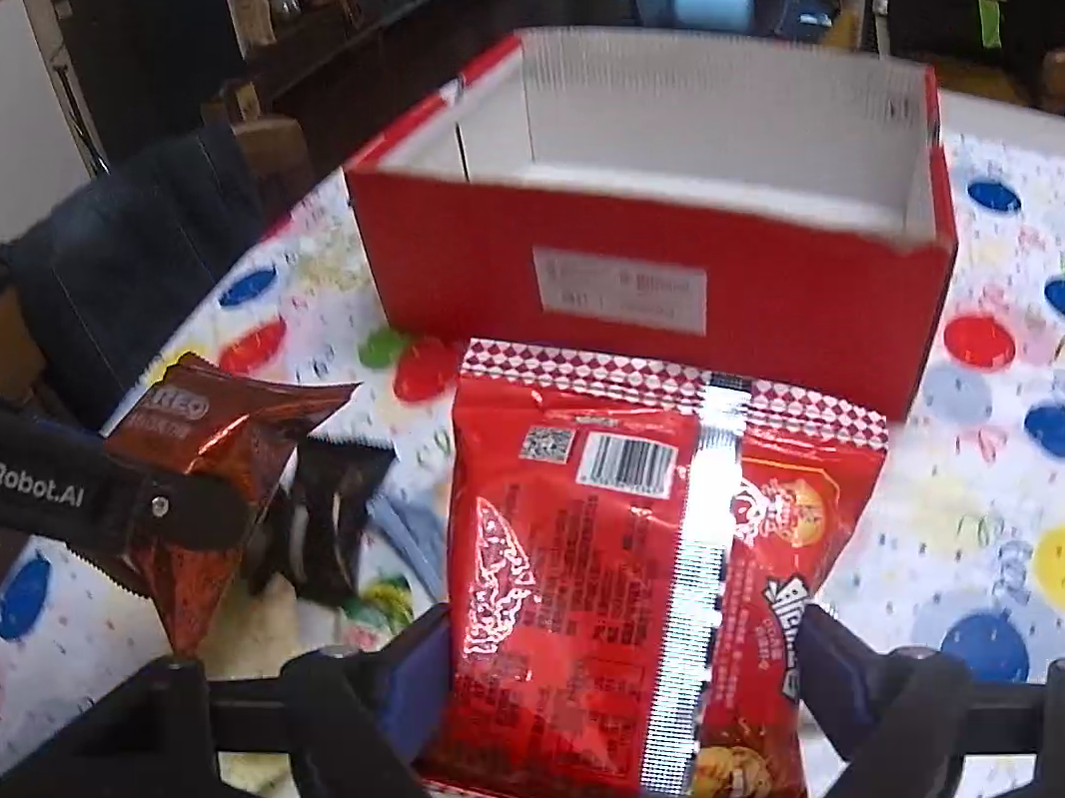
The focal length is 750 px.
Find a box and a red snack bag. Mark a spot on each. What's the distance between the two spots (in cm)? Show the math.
Box: at (488, 190), depth ≈ 30.6 cm
Red snack bag: at (648, 523), depth ≈ 13.9 cm
Gap across the image ≈ 14.1 cm
Depth gap = 30.6 - 13.9 = 16.7 cm
Total distance = sqrt(gap across the image^2 + depth gap^2) = sqrt(14.1^2 + 16.7^2) = 21.9 cm
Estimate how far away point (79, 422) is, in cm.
53.3
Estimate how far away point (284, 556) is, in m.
0.292
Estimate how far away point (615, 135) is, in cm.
49.5
